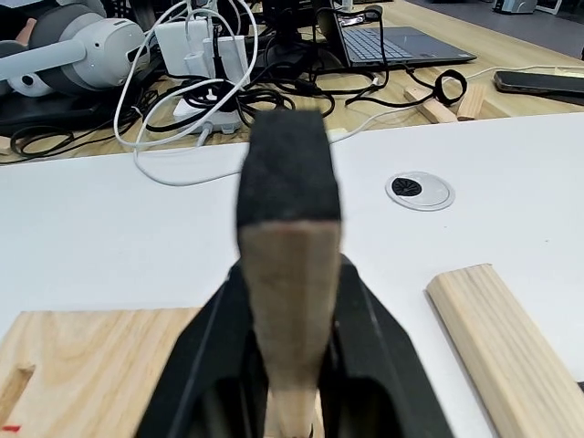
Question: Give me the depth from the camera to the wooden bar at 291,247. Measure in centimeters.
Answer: 4.2

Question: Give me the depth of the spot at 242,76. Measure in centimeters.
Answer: 40.8

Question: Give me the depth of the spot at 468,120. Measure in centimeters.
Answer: 35.0

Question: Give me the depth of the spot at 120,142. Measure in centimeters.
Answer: 34.5

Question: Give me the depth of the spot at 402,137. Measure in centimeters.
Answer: 32.0

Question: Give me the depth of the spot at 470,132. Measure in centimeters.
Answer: 31.9

